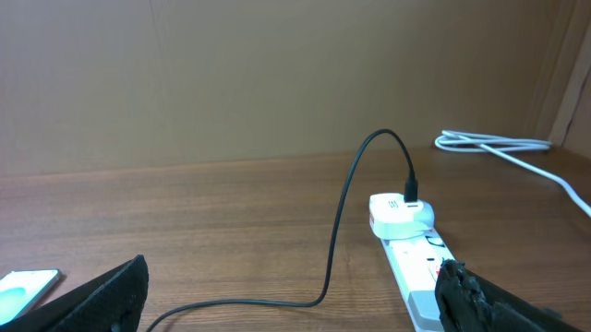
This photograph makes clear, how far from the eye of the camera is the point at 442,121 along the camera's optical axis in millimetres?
624

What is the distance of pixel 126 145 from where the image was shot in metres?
0.621

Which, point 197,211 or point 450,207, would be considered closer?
point 450,207

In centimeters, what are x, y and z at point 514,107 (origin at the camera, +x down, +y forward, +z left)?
(-12.0, 61.5, -46.1)

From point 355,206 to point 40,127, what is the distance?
63.6 centimetres

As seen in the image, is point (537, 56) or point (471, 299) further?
point (537, 56)

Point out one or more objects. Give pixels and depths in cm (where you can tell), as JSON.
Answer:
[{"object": "cable", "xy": [331, 257]}, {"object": "socket", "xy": [416, 254], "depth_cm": 31.7}]

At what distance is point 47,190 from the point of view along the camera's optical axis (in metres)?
0.569

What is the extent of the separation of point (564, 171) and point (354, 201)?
14.90 inches

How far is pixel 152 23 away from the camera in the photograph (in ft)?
1.721

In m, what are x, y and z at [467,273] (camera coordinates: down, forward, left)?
(0.030, 0.081, -0.048)

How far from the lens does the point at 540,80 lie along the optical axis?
593mm

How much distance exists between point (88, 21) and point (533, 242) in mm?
753

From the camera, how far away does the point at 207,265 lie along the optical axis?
0.360 m

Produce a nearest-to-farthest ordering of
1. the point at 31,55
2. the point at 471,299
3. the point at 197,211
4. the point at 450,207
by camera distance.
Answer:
the point at 471,299
the point at 450,207
the point at 197,211
the point at 31,55

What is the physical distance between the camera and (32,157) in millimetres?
624

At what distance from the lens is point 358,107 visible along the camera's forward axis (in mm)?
607

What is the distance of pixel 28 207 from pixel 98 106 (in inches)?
8.51
